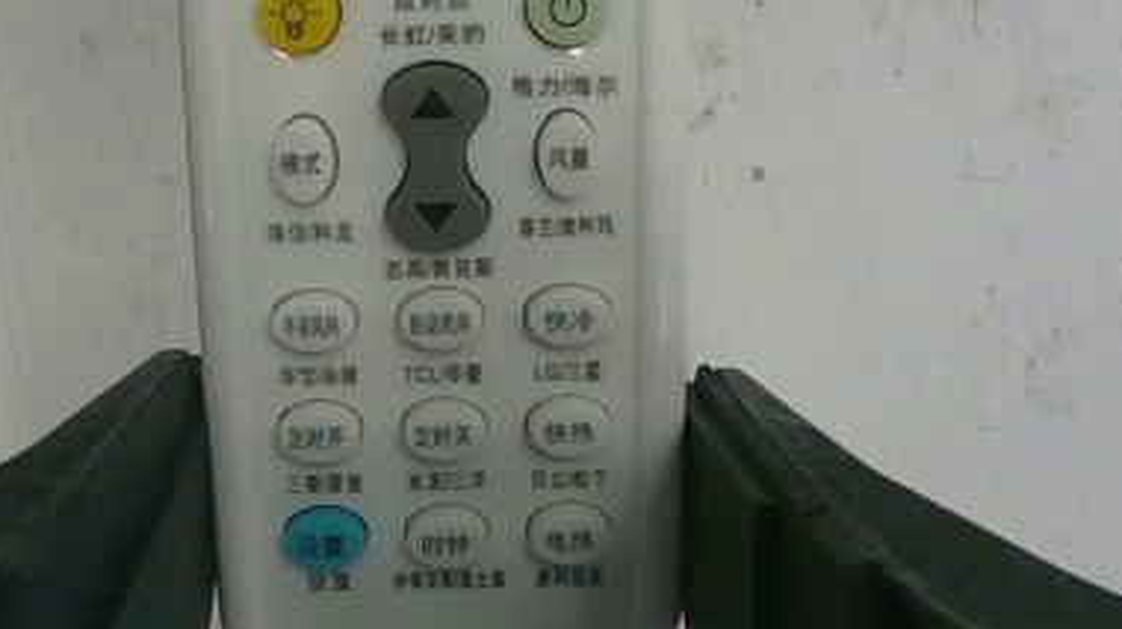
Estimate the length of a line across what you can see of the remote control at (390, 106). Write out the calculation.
True span: about 4.7 cm
Edge pixels: (186, 114), (673, 97)
Span in the image = sqrt((673 - 186)^2 + (114 - 97)^2) = 487 px
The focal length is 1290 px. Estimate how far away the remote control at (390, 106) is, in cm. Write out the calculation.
Depth = focal length * true span / span in the image = 1290 * 4.7 / 487 = 12.4 cm
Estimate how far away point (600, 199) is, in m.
0.125
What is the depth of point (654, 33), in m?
0.122
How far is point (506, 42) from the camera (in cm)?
12.2
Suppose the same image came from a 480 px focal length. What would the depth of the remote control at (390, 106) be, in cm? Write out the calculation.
Depth = focal length * true span / span in the image = 480 * 4.7 / 487 = 4.6 cm
